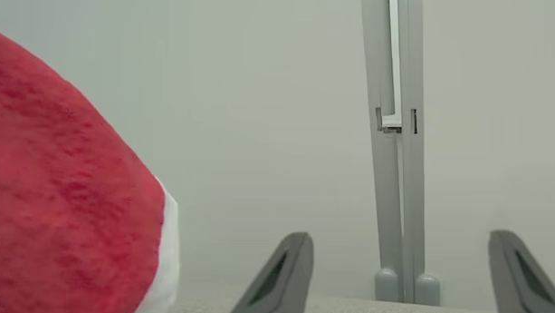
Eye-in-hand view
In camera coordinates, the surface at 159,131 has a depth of 83 centimeters.
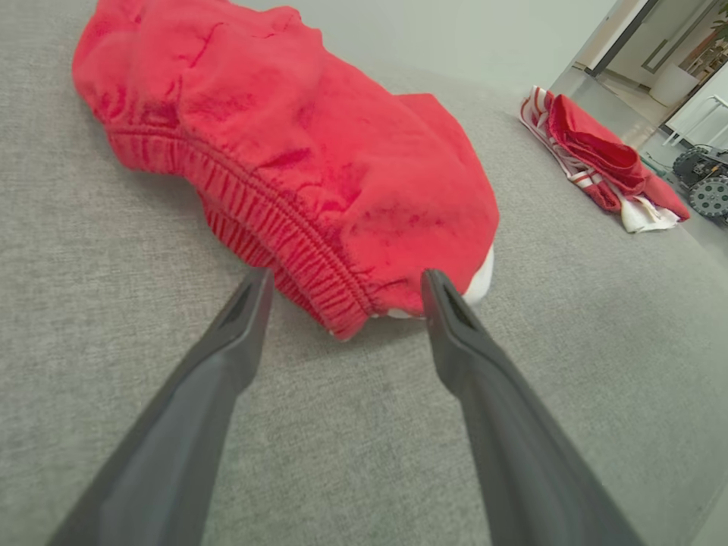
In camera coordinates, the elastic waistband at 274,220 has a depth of 12 centimeters.
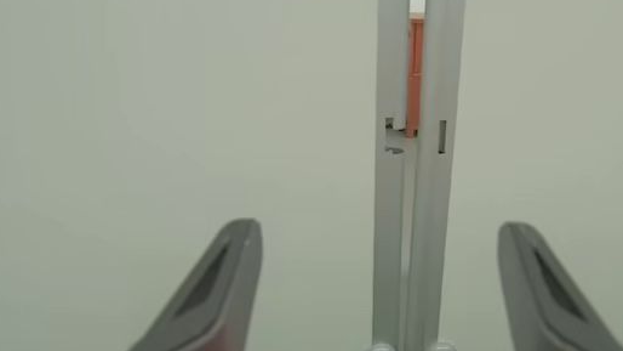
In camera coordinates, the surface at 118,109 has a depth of 57 centimeters.
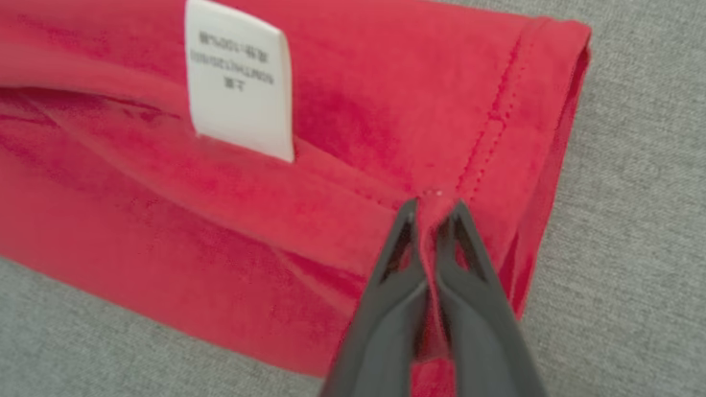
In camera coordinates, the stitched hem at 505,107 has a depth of 12 centimeters.
